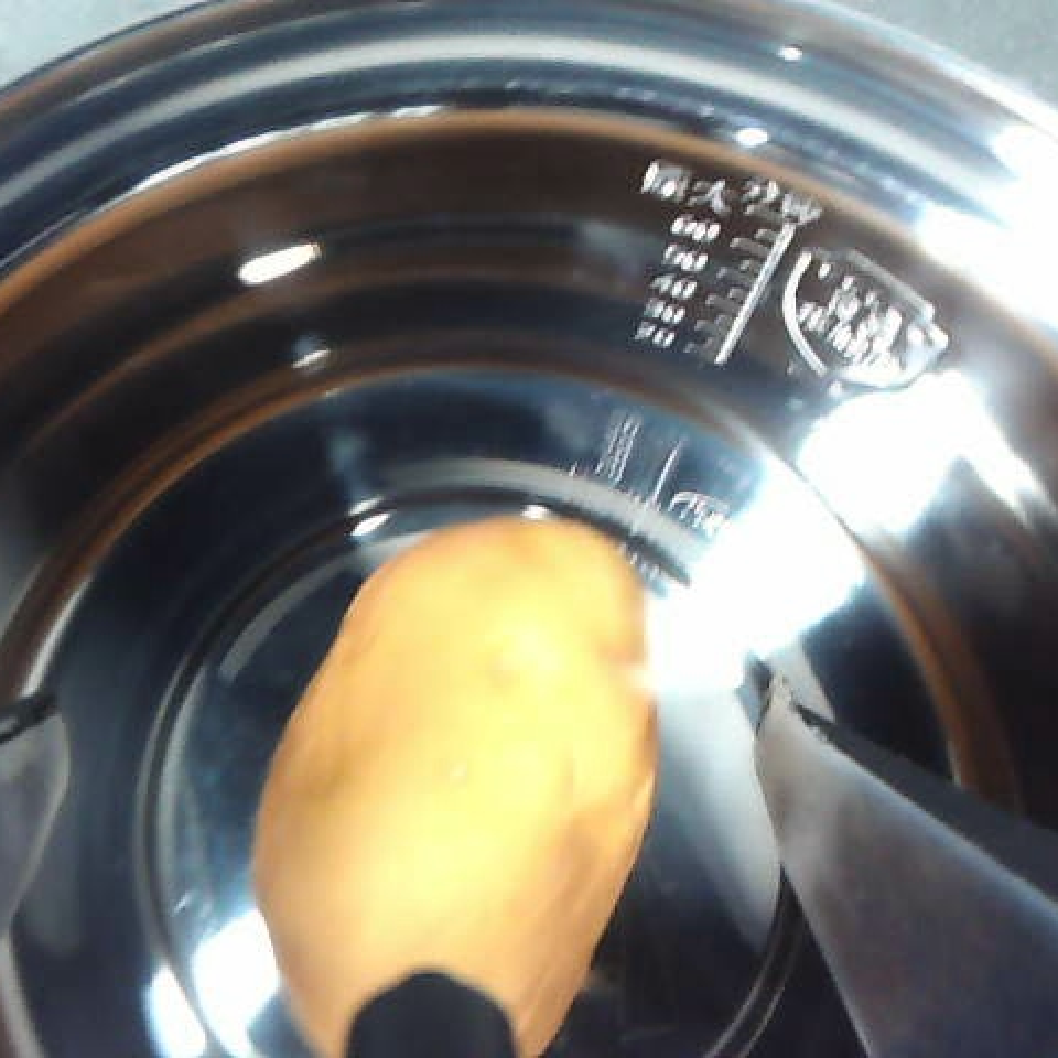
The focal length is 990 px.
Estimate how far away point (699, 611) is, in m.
0.22
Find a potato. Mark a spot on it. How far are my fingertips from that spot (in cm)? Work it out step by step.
Where the fingertips would meet: pixel (413, 717), depth ≈ 13.4 cm
Potato: pixel (457, 799), depth ≈ 13.7 cm
Ahead = object depth - fingertip depth = 13.7 - 13.4 = 0.3 cm
Right of the fingertips ≈ 0.6 cm
Down from the fingertips ≈ 1.2 cm
Straight-line distance = √(ahead² + right² + down²) = √(0.3² + 0.6² + 1.2²) = 1.4 cm
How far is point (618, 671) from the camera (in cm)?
14.6
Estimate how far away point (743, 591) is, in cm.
21.5
